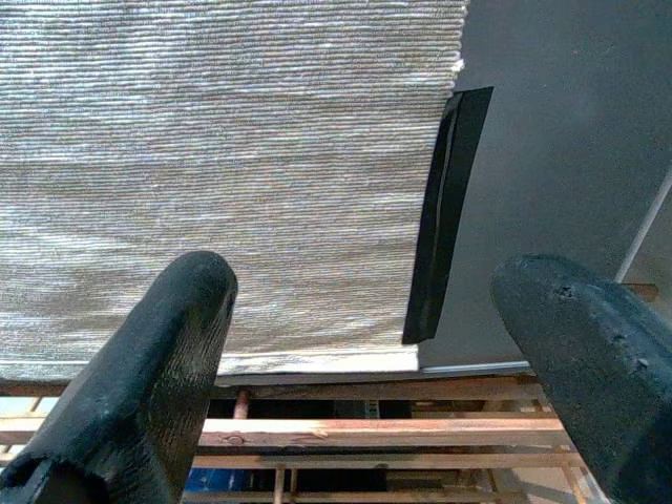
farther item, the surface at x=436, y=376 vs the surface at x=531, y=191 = the surface at x=436, y=376
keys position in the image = can't see any keys
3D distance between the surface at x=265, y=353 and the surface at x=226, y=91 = 133 mm
